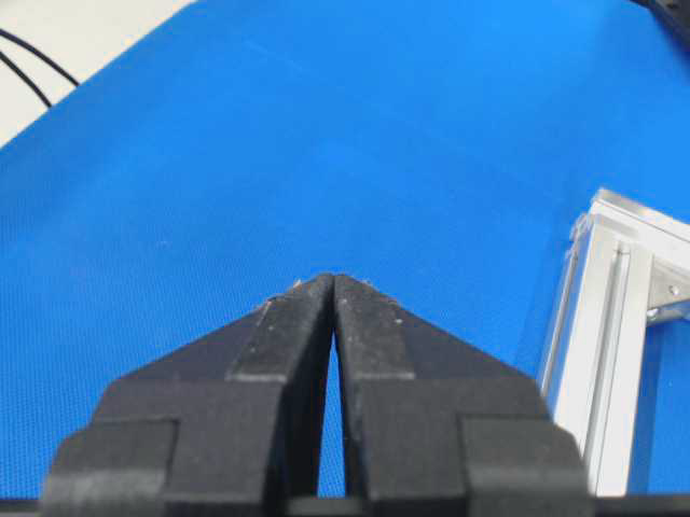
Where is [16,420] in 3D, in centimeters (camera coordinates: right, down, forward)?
(-10.3, 4.9, 22.3)

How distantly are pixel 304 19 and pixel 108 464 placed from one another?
1.041ft

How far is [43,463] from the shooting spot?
0.709 ft

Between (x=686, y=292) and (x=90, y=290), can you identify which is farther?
(x=686, y=292)

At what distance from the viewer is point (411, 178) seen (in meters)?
0.32

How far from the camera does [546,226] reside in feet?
1.05

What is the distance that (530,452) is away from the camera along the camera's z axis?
79mm

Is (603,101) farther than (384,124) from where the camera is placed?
Yes

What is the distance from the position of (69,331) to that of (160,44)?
0.15 meters

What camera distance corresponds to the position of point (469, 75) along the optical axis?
36.0 cm

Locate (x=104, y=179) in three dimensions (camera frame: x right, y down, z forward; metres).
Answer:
(-0.098, -0.037, 0.290)

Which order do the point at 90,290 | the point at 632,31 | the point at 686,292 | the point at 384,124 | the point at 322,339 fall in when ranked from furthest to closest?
the point at 632,31 → the point at 384,124 → the point at 686,292 → the point at 90,290 → the point at 322,339

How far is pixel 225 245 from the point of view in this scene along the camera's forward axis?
0.928 feet

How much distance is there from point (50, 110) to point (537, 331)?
22.8 cm

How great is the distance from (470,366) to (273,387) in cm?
2.7

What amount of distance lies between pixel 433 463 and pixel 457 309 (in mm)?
213

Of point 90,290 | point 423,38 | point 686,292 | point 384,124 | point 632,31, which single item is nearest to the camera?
point 90,290

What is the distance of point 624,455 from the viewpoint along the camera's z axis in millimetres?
234

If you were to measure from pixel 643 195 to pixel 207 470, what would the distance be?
0.31 m

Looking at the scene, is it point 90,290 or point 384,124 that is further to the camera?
point 384,124

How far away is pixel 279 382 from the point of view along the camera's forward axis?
0.305 ft

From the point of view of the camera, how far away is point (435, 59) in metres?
0.36

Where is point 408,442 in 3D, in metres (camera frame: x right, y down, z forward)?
(0.008, 0.020, 0.079)
